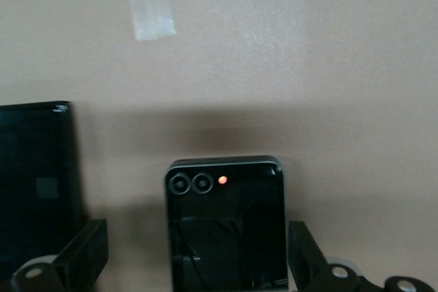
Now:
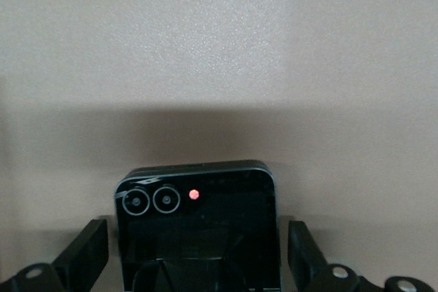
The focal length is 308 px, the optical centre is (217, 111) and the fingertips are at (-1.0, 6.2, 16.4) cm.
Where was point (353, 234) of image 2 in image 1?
[354, 217]
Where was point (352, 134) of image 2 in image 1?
[358, 126]
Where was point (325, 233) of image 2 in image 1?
[331, 215]
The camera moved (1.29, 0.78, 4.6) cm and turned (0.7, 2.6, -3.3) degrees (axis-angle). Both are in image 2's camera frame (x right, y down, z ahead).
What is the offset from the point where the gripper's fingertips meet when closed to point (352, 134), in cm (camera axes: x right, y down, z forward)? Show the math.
Same point in image 1: (358, 126)
Lens distortion: small
With the camera's turn undone = (358, 126) rotated by (-0.7, -2.6, 3.3) degrees = (340, 137)
Shift in x = 340 - 352 = -12 px
Pixels from centre = 340 - 217 = 123 px
Depth = (focal length · move right - pixels from centre · move ahead) / shift = (308 · 1.29 - 123 · 4.6) / (-12) = (397.32 - 565.8) / (-12) = -168.48 / (-12) = 14.0 cm
Right of the camera = (x - centre x) · depth / focal length = (352 - 217) · 14.0 / 308 = 6.1 cm
Down from the camera = (y - centre y) · depth / focal length = (134 - 111) · 14.0 / 308 = 1.0 cm
Offset = (right, down, depth) - fingertips = (6.1, 1.0, 14.0) - (-1.0, 6.2, 16.4) = (7.1, -5.2, -2.4) cm
Would closing now pinch that exact spot? no
